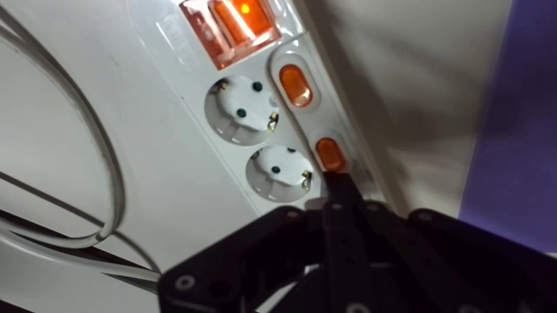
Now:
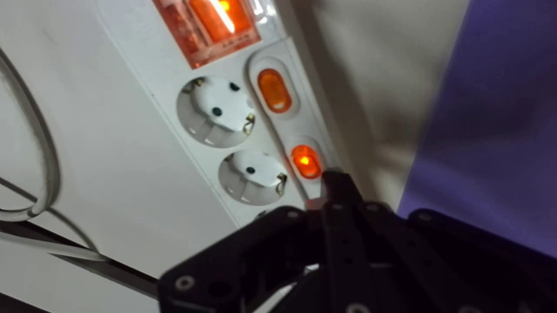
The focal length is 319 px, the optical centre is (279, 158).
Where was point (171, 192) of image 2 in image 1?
[231, 201]
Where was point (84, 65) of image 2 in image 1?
[147, 83]
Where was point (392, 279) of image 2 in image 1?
on the gripper
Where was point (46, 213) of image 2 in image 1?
[112, 237]
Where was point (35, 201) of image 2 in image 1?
[102, 225]
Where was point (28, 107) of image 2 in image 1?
[96, 131]
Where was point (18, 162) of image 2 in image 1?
[87, 187]
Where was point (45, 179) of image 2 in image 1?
[112, 201]
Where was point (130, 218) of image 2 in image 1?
[191, 234]
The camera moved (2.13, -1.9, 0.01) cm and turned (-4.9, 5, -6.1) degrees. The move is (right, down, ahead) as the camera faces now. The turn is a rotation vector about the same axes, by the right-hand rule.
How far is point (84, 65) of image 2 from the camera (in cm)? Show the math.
Match in image 1: (147, 83)
Lens distortion: small
Without the rotation = (147, 83) rotated by (4.9, -5, 6.1) degrees = (120, 34)
Disparity in x = 120 - 84 = 36 px
Pixels from centre = 120 - 279 = -159 px
Depth = (focal length · move right - pixels from centre · move ahead) / disparity = (319 · 2.13 - (-159) · 0.01) / 36 = (679.47 - (-1.59)) / 36 = 681.06 / 36 = 18.9 cm
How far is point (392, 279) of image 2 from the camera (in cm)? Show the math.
Match in image 1: it moves with the camera, so can't triangulate
Depth ≈ 9.1 cm
